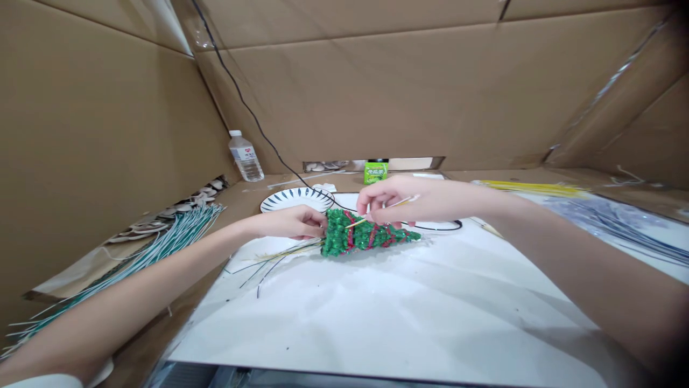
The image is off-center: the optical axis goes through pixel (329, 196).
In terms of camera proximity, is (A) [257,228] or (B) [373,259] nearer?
(A) [257,228]

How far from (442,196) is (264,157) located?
1.992 ft

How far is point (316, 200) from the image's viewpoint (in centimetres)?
47.2

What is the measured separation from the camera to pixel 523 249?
6.04 inches

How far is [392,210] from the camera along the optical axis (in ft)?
0.542

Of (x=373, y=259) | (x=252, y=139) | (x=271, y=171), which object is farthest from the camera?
(x=271, y=171)

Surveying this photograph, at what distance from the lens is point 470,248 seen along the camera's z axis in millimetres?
283

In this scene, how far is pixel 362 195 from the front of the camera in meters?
0.198

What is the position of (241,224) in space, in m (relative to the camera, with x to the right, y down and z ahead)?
(-0.103, 0.043, 0.198)

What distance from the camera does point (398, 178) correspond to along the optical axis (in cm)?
17.0

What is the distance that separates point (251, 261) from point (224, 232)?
11.3cm

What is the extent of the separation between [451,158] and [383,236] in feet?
1.707

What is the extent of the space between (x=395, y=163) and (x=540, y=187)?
0.379 m

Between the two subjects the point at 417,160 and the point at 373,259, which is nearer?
the point at 373,259

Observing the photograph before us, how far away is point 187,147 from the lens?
0.419m

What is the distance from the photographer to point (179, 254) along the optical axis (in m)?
0.182

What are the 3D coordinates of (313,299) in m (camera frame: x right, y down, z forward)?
(-0.021, 0.176, 0.221)

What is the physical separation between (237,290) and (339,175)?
500 millimetres

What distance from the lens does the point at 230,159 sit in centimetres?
57.9

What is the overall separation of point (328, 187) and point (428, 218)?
0.350 meters

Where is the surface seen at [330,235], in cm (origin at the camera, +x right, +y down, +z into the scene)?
(0.1, 7.0, 23.5)

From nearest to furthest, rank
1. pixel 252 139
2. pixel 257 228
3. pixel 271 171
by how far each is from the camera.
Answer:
pixel 257 228 < pixel 252 139 < pixel 271 171

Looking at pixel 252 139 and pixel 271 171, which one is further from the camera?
pixel 271 171
